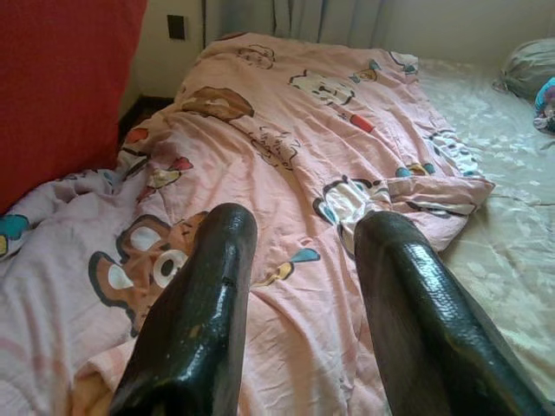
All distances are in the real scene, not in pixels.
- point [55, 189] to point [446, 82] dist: 33.7 inches
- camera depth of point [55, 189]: 14.3 inches
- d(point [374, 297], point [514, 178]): 24.0 inches
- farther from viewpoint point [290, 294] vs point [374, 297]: point [290, 294]
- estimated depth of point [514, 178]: 22.5 inches
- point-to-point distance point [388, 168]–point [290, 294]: 11.8 inches
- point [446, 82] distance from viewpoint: 33.5 inches
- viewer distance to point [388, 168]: 20.0 inches
